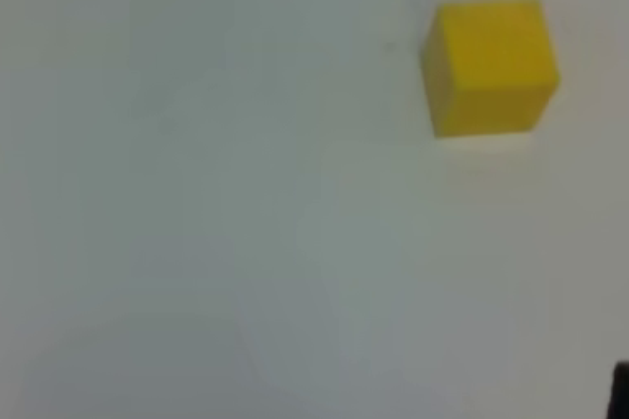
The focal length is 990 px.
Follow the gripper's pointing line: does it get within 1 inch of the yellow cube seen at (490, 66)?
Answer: No.
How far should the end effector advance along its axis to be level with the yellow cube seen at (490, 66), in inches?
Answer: 9.3
